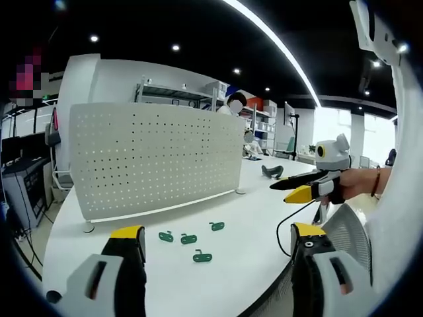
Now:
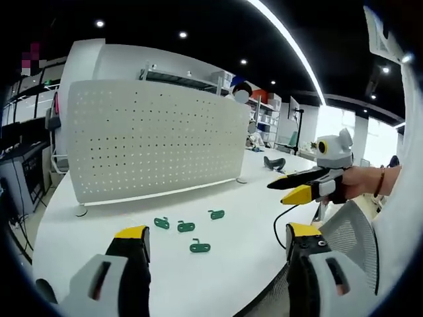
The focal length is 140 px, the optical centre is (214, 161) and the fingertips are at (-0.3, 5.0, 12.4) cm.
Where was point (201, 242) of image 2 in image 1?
[203, 252]
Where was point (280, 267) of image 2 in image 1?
[281, 272]
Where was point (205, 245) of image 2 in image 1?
[207, 255]
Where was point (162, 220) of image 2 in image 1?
[166, 233]
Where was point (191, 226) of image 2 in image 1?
[193, 238]
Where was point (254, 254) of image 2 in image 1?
[255, 262]
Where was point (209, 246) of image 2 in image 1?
[211, 256]
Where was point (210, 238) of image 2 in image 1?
[212, 248]
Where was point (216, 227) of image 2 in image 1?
[217, 238]
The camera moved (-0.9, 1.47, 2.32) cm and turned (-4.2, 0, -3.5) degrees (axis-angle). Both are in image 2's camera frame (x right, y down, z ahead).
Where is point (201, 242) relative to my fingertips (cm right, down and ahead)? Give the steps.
In image 1: (203, 252)
Lens distortion: too large to triangulate
Estimated depth ≈ 28.5 cm
Right of the camera ≈ -3.2 cm
Down from the camera ≈ 18.8 cm
From the fingertips = (right, down, depth) - fingertips = (-3.2, 18.8, 28.5) - (-0.3, 5.0, 12.4) = (-2.9, 13.8, 16.1) cm
Between the fingers? no
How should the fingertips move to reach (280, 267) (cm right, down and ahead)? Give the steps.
In image 1: (281, 272)
Lens distortion: too large to triangulate
Estimated depth ≈ 21.5 cm
Right of the camera ≈ 14.3 cm
Down from the camera ≈ 23.0 cm
From the fingertips = (right, down, depth) - fingertips = (14.3, 23.0, 21.5) - (-0.3, 5.0, 12.4) = (14.6, 18.0, 9.1) cm
Between the fingers? no
